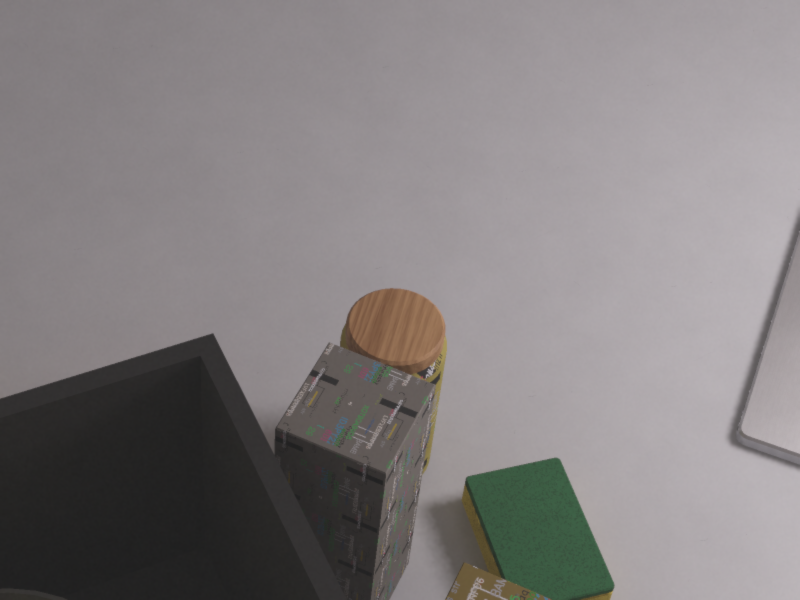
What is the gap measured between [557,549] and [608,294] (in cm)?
27.0

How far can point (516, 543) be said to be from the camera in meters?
1.150

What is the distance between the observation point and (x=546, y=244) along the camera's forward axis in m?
1.375

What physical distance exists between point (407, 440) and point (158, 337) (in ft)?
1.165

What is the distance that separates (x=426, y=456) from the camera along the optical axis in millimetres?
1195

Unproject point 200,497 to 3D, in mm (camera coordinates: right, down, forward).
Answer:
(-134, 133, 1111)

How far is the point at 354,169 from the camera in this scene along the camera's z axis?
141.4 centimetres

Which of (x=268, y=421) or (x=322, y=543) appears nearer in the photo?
(x=322, y=543)

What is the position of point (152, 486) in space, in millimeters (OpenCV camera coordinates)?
(-161, 121, 1076)

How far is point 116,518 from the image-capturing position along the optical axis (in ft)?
3.559

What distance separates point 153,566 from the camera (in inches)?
45.16

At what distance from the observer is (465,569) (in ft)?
3.585

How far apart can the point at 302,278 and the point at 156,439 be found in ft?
1.046

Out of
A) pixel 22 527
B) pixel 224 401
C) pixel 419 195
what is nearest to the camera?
pixel 224 401

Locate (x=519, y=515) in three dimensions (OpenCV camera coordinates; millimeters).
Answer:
(84, 152, 1165)

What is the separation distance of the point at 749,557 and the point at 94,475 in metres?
0.476

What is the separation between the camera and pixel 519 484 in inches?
46.55

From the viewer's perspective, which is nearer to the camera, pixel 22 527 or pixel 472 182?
pixel 22 527

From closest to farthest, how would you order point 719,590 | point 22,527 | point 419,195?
1. point 22,527
2. point 719,590
3. point 419,195

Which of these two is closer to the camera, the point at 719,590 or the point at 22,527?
the point at 22,527

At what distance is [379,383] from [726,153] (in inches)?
22.69

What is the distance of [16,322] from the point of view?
4.198 feet

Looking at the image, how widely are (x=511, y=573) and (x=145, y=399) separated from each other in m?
0.295
